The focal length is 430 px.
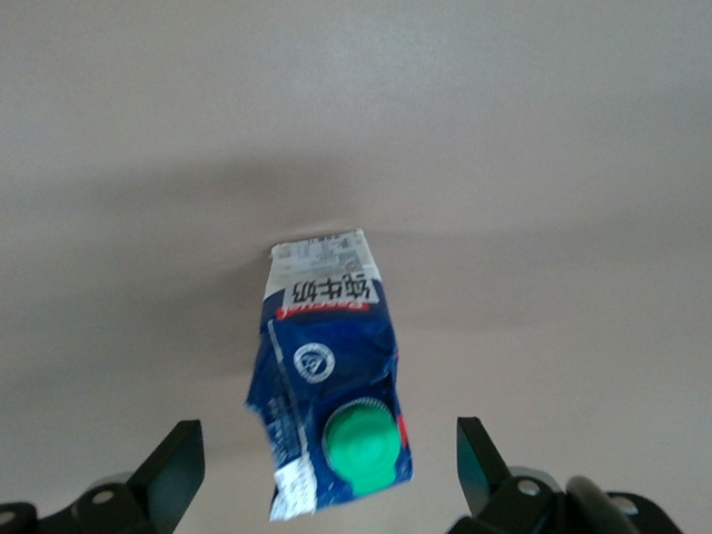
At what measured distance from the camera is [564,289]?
0.395m

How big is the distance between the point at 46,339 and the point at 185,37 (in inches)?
10.52

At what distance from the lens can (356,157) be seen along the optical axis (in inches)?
13.23

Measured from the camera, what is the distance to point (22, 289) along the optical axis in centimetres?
34.0

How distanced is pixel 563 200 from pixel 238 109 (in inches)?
10.82

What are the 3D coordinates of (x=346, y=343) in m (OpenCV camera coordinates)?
(-0.005, 0.034, 0.196)

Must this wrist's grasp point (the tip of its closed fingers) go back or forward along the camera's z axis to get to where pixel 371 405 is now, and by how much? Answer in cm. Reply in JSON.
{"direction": "forward", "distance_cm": 2.0}

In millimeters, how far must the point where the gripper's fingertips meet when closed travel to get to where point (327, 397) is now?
17

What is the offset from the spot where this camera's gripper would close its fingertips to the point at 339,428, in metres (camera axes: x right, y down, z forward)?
(0.003, 0.006, 0.013)

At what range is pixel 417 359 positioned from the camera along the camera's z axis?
40.2 centimetres

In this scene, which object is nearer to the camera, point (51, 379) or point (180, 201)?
point (180, 201)

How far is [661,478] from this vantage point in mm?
490

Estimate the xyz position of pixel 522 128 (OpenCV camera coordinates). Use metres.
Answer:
(0.131, -0.112, 0.343)

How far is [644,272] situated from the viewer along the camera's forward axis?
39.8 centimetres

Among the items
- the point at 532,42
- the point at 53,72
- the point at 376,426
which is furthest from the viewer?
the point at 532,42

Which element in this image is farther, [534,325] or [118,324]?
[534,325]

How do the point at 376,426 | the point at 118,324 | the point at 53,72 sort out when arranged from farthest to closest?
the point at 118,324 → the point at 53,72 → the point at 376,426

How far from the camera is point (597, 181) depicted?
364 millimetres

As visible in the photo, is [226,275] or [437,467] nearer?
[226,275]

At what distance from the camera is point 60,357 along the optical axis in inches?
14.24

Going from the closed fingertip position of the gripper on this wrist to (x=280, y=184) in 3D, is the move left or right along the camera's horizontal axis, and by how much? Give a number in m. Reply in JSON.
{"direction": "left", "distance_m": 0.050}

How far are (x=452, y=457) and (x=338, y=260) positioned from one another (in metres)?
0.274

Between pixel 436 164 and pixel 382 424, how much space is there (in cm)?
22.7

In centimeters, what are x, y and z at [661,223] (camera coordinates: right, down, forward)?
(27.2, -4.1, 38.4)

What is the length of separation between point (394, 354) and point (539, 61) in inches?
10.53

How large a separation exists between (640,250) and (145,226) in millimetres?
429

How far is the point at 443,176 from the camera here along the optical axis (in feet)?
1.143
